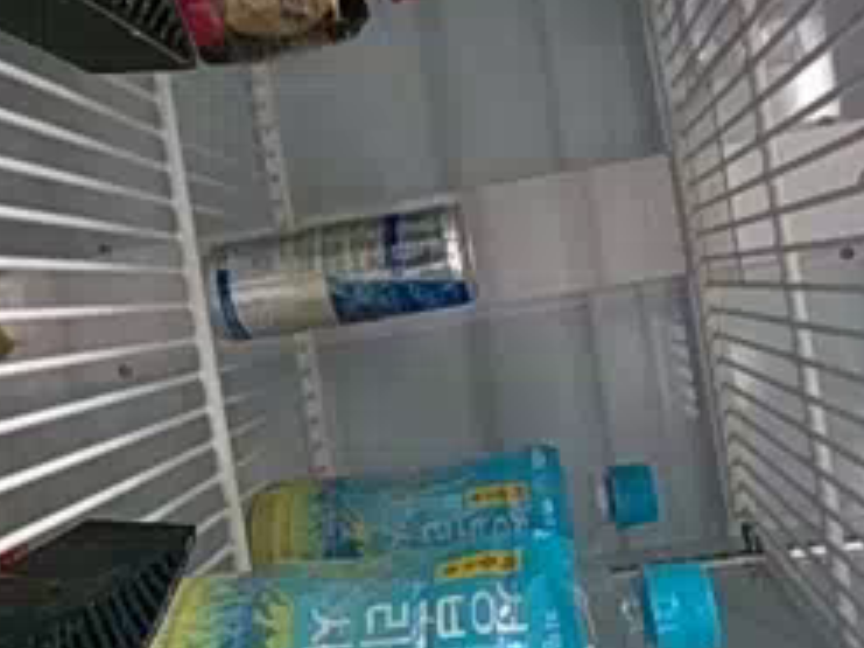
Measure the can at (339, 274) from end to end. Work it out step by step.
True size ≈ 12.8 cm
Edges: (212, 295), (467, 253)
Size in pixels = √((467 - 212)² + (295 - 253)²) = 258 px
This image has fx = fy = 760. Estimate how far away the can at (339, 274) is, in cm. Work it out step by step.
Depth = focal length · true size / size in pixels = 760 · 12.8 / 258 = 37.7 cm
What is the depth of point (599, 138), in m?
0.540
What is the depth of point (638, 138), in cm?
53.7
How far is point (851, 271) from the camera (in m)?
0.522
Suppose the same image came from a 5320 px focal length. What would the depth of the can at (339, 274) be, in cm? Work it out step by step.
Depth = focal length · true size / size in pixels = 5320 · 12.8 / 258 = 263.9 cm
